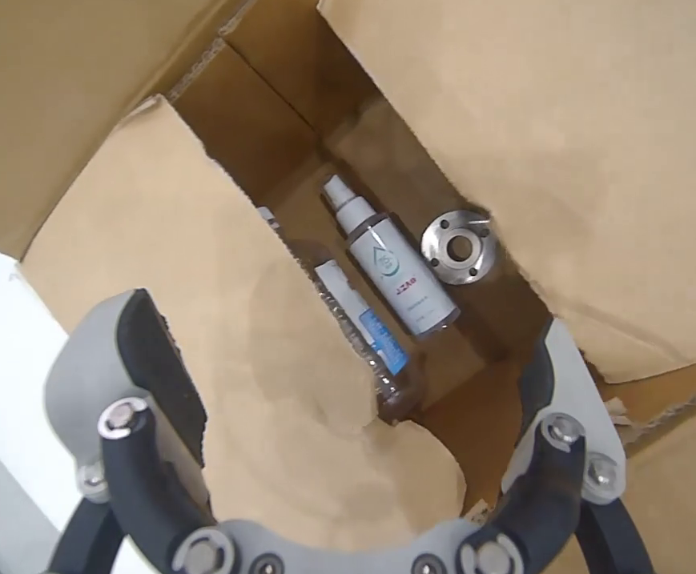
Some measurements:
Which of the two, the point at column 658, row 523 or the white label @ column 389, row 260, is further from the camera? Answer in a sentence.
In this photo, of the point at column 658, row 523 and the white label @ column 389, row 260, the more distant one is the white label @ column 389, row 260.
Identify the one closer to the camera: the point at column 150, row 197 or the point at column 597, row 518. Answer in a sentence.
Between the point at column 150, row 197 and the point at column 597, row 518, the one more in the foreground is the point at column 597, row 518.
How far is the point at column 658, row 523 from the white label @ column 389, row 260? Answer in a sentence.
A string stretched from the point at column 658, row 523 to the white label @ column 389, row 260 would measure 183mm.
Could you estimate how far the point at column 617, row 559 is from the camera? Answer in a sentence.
Measured from the camera, the point at column 617, row 559 is 66mm away.
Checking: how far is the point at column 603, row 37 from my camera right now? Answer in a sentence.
The distance between the lens and the point at column 603, row 37 is 135mm.
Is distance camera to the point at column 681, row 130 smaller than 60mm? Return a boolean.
False
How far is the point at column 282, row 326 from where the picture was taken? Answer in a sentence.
The z-distance from the camera to the point at column 282, row 326 is 159mm.
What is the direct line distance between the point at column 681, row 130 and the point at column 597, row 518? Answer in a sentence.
The direct distance between the point at column 681, row 130 and the point at column 597, row 518 works out to 135mm.
